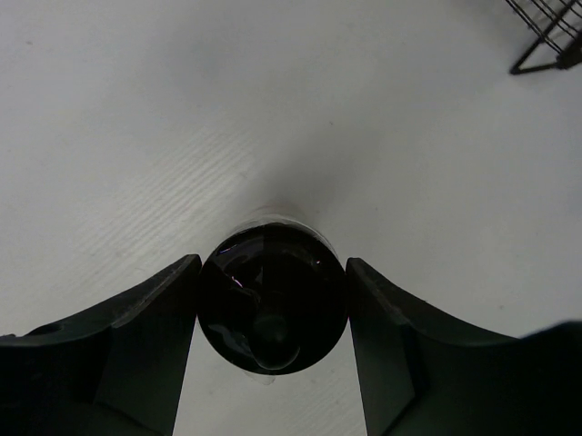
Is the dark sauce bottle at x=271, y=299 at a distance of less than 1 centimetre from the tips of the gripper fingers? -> no
